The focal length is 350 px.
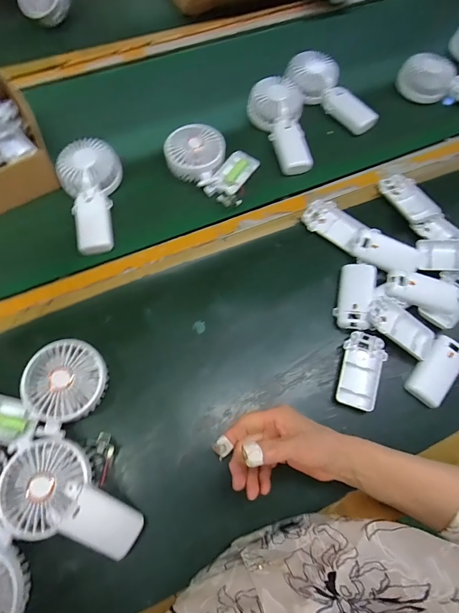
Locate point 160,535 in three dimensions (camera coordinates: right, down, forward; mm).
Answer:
(-75, 250, 379)

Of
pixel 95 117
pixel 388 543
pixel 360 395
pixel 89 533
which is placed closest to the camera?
pixel 388 543

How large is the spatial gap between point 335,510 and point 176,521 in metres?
0.178

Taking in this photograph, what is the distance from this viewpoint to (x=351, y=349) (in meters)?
0.450

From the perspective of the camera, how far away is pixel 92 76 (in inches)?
26.66

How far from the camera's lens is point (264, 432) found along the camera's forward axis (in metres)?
0.355

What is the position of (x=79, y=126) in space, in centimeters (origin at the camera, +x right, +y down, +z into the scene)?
(-30.6, -36.8, 71.0)

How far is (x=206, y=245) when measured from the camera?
50.8 cm

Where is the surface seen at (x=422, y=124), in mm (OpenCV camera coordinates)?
(371, -349, 669)

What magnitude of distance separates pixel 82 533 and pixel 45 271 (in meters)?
0.420

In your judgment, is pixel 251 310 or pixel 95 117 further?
pixel 95 117

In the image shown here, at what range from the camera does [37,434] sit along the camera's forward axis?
15.11 inches

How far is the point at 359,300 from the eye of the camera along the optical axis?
0.461 m

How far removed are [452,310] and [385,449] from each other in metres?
0.243

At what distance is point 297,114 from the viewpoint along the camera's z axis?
1.978 feet

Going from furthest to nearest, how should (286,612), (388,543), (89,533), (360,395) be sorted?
(360,395) > (89,533) > (388,543) > (286,612)

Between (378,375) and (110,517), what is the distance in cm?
34.4

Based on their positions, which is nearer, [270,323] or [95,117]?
[270,323]

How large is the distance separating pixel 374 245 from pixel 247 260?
0.180m

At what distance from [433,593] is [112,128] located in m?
0.861

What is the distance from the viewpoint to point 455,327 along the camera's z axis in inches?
18.26

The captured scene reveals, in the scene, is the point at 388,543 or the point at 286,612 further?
the point at 388,543

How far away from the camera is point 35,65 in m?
0.638
